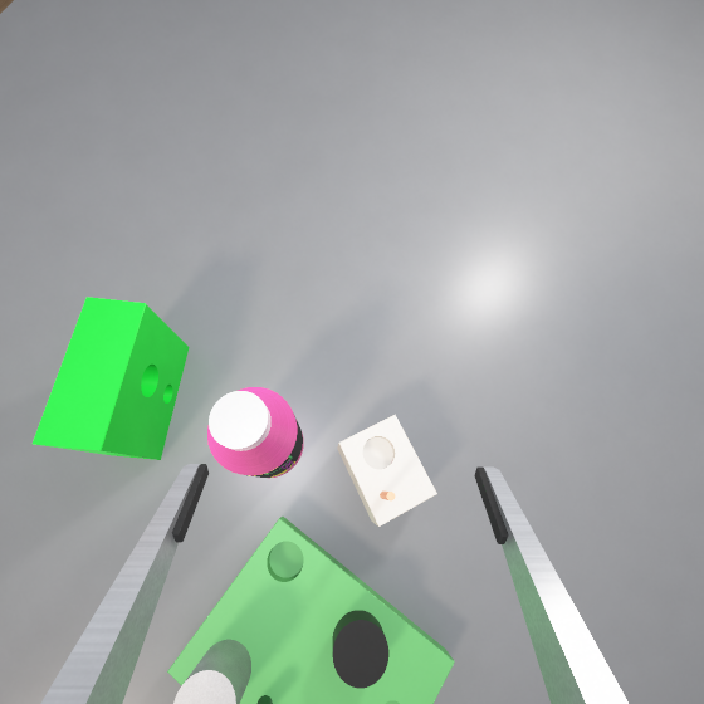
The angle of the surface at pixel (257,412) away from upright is 90°.
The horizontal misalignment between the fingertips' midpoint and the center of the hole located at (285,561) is 64 millimeters.
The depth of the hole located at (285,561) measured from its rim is 13 millimeters.
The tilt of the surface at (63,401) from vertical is 90°.
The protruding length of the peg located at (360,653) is 20 millimeters.
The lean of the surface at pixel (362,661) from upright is 90°.
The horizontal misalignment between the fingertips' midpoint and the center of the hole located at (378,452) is 35 millimeters.
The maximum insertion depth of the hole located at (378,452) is 8 millimeters.
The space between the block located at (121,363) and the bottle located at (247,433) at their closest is 58 millimeters.
